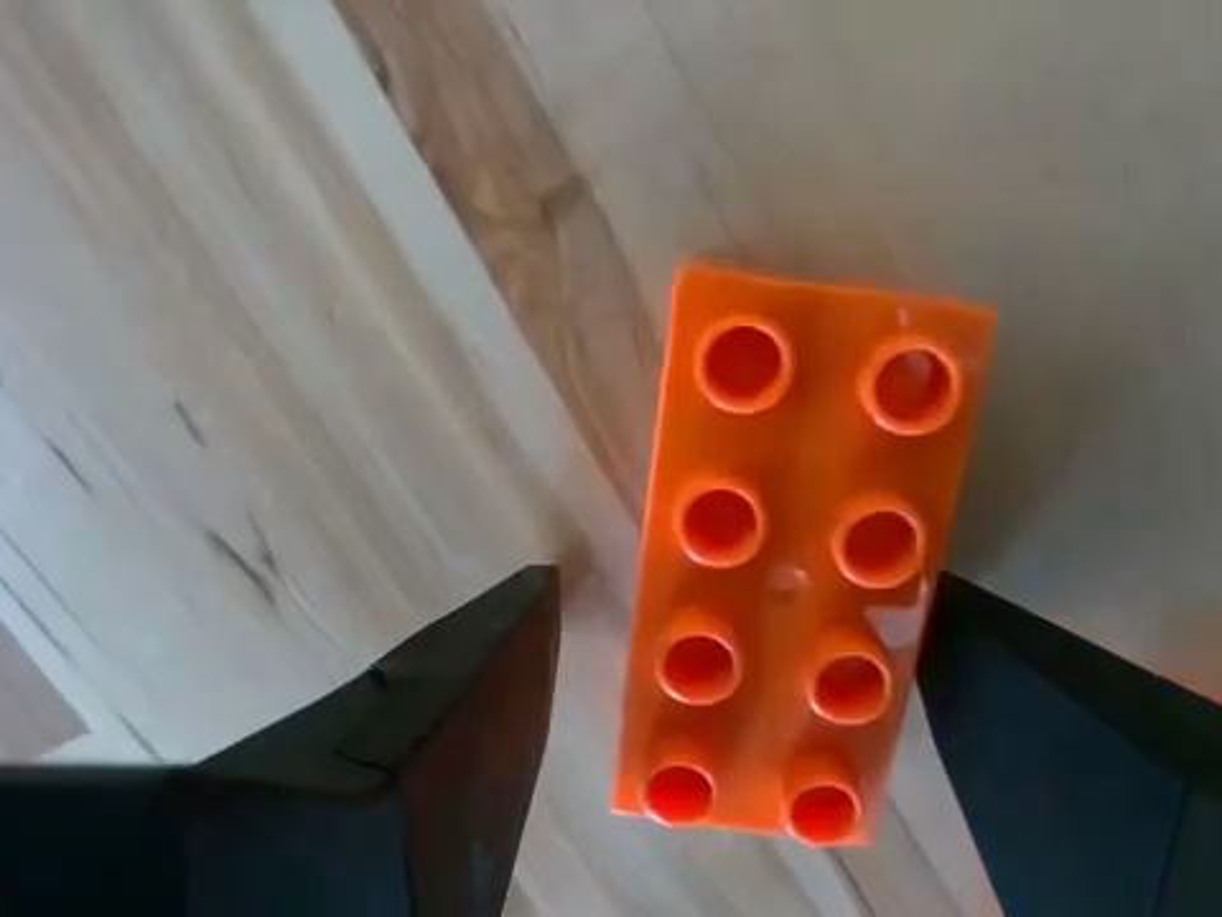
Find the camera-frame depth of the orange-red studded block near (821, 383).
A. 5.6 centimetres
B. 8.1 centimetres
B.
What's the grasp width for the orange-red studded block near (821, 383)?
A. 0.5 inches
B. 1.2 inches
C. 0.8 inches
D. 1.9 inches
B.
